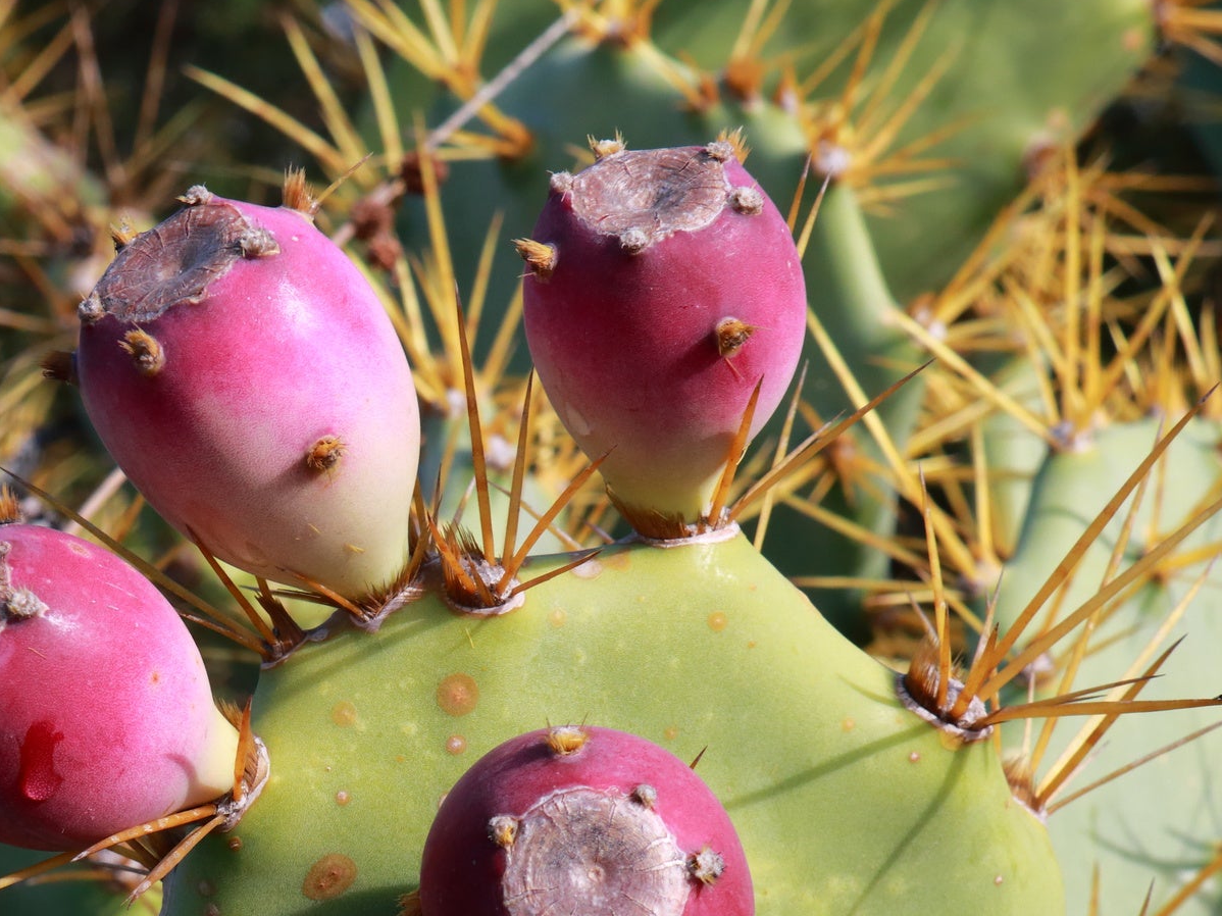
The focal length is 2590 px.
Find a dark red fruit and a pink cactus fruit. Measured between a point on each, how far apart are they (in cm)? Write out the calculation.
Dark red fruit: at (41, 692), depth ≈ 34.0 cm
Pink cactus fruit: at (255, 392), depth ≈ 34.6 cm
Offset in the image plane ≈ 4.9 cm
Depth offset = 34.6 − 34.0 = 0.6 cm
Total distance = √(offset in the image plane² + depth offset²) = √(4.9² + 0.6²) = 4.9 cm
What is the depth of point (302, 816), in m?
0.382
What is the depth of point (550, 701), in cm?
38.6
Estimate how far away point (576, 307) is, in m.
0.362
